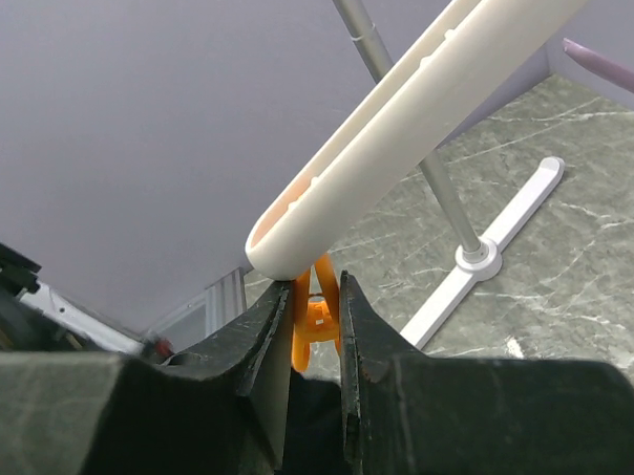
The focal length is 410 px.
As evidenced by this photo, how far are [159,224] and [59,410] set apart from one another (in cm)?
78.6

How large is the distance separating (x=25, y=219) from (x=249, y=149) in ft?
1.297

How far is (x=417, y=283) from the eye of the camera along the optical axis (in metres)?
0.609

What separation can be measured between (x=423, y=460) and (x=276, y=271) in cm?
10.1

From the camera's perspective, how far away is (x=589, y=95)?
639 mm

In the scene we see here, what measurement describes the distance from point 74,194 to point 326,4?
1.673 feet

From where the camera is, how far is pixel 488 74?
100 mm

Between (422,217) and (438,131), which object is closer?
(438,131)

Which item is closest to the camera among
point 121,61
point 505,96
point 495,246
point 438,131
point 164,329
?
point 438,131

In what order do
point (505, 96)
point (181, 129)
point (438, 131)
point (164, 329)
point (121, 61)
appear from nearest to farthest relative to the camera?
point (438, 131) → point (121, 61) → point (181, 129) → point (505, 96) → point (164, 329)

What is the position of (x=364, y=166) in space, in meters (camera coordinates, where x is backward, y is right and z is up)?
(-0.111, 0.013, 0.019)

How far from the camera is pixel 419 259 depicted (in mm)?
633

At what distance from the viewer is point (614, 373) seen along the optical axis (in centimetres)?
3.3

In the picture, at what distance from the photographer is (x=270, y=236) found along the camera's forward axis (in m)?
0.122

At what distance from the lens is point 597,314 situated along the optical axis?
44.8 centimetres

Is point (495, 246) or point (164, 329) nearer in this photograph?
point (495, 246)

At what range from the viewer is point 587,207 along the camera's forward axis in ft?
1.739

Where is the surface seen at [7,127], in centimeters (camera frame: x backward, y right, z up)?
(-61.4, -45.4, 16.2)

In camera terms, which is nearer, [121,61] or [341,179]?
[341,179]

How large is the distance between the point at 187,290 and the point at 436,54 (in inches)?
33.66

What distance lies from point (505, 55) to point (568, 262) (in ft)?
1.605

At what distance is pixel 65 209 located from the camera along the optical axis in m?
0.711

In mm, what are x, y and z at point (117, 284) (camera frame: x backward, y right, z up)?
(-833, -397, -94)
